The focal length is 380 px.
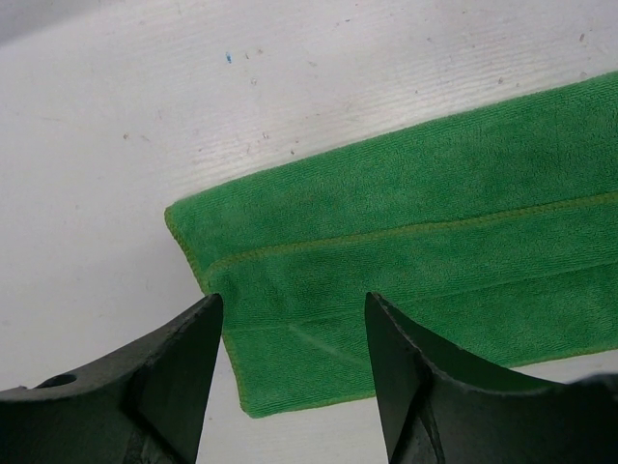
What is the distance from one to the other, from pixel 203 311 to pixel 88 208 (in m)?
0.161

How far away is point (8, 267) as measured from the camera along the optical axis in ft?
0.805

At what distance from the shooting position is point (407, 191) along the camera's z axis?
0.209 metres

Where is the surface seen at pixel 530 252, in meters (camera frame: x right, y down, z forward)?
(0.119, 0.010, 0.207)

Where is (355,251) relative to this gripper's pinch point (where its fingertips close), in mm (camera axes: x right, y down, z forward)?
(31, -15, 69)

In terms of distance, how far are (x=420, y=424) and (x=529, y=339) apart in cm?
17.5

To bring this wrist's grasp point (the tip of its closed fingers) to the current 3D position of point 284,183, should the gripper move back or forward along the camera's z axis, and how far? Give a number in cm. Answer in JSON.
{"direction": "forward", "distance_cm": 6.8}

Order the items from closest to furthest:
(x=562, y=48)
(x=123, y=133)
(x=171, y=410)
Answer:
(x=171, y=410) → (x=562, y=48) → (x=123, y=133)

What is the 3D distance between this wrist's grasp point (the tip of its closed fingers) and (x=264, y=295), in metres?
0.082

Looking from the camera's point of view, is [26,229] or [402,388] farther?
[26,229]

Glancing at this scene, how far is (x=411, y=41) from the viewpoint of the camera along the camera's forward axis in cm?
20.1

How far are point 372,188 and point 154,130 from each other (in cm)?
13.2

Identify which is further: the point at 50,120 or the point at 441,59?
the point at 50,120

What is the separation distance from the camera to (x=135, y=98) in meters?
0.219

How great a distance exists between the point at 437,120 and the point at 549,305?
12.3 centimetres

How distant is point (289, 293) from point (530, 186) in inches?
5.81

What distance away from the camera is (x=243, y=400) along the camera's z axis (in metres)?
0.243

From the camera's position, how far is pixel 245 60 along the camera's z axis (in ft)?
0.689

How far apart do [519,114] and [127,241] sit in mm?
239

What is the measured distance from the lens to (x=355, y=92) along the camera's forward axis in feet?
0.682

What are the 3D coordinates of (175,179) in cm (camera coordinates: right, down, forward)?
(-8.4, -3.3, 22.5)

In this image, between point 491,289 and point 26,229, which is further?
point 26,229

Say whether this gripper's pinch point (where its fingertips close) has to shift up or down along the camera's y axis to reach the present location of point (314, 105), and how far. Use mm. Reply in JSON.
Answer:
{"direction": "up", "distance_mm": 97}

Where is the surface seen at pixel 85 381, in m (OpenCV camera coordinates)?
(-0.043, 0.027, 0.069)

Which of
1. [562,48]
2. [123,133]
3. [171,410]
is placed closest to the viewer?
[171,410]

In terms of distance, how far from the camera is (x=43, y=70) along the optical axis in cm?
22.1

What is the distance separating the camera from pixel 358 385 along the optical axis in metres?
0.233
